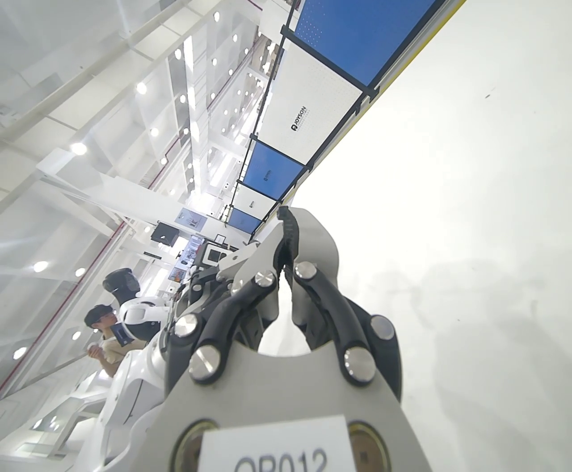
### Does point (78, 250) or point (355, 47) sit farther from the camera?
point (78, 250)

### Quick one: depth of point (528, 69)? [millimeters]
about 150 mm

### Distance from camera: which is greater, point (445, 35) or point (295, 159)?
point (295, 159)

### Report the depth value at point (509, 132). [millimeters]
about 144 mm

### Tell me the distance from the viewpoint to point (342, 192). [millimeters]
about 377 mm

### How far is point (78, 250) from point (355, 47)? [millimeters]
about 5867 mm

